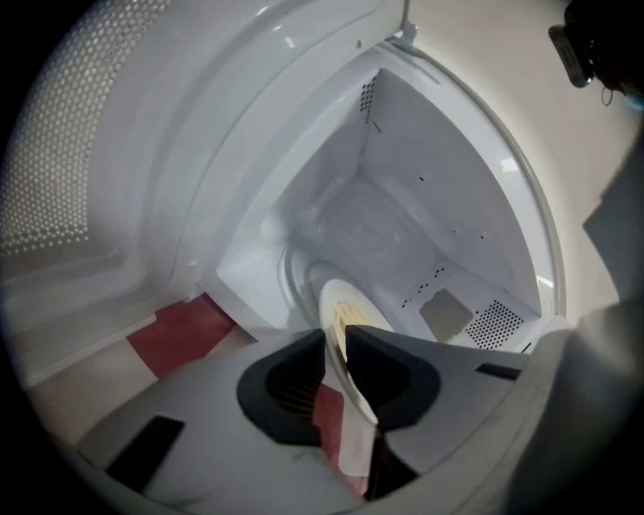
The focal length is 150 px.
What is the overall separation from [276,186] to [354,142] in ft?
0.385

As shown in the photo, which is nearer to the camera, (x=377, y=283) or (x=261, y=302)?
(x=261, y=302)

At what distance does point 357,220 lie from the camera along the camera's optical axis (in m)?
0.327

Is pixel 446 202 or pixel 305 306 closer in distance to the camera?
pixel 305 306

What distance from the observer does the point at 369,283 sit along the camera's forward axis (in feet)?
1.152

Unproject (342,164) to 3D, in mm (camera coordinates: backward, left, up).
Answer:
(-210, -19, 134)

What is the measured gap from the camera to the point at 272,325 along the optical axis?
10.1 cm

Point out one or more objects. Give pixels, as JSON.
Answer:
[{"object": "white plate", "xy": [346, 314]}]

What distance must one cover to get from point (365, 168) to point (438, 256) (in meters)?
0.259

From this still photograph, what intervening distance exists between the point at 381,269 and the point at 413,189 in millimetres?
192

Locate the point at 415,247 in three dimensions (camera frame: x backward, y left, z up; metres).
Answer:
(-0.323, -0.195, 0.012)

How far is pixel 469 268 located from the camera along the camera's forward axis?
0.728 feet

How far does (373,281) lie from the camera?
1.161 feet

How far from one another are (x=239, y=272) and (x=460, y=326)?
29.0 cm

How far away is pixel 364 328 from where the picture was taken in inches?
3.70

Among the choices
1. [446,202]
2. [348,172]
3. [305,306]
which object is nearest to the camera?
[305,306]

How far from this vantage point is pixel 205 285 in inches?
3.78

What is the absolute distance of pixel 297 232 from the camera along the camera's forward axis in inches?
9.98
